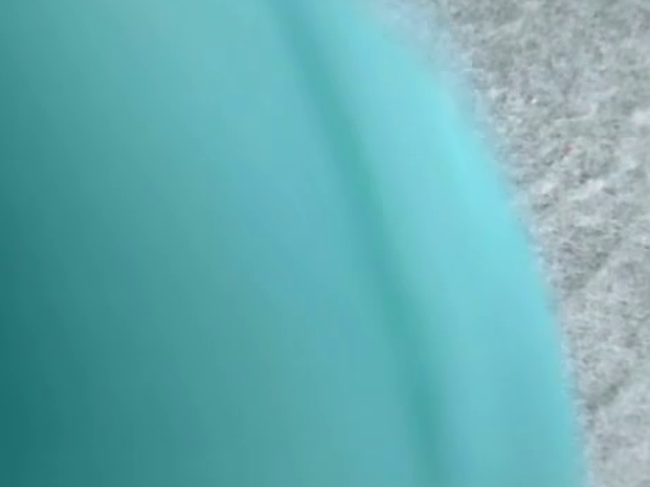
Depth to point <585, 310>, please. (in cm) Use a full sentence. In camera coordinates, point <585, 310> has a depth of 14.4 cm.
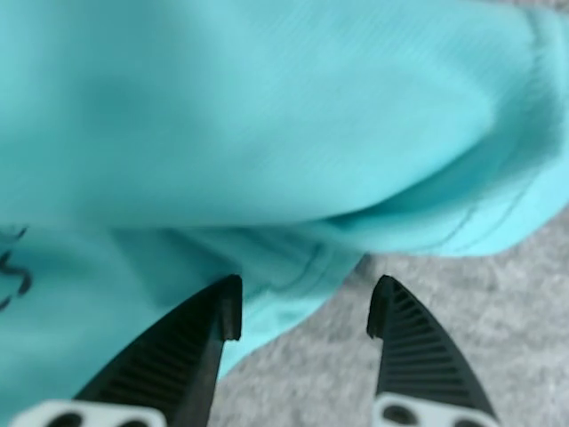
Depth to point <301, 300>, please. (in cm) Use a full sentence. In camera coordinates, point <301, 300> has a depth of 12.4 cm.
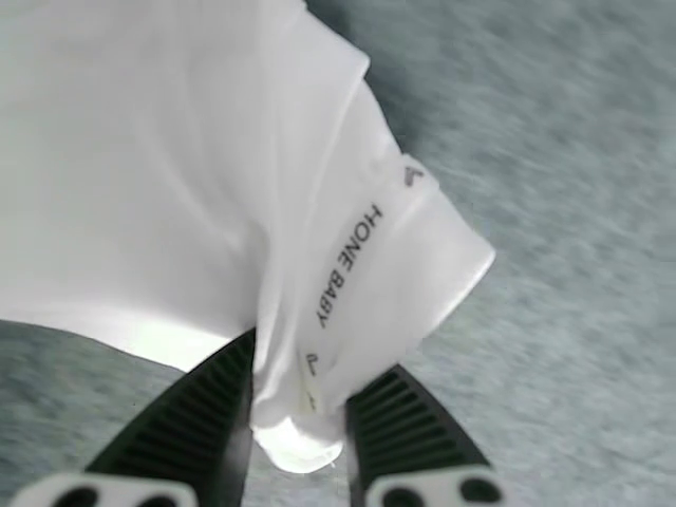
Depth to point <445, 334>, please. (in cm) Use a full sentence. In camera coordinates, point <445, 334> has a depth of 15.0 cm.
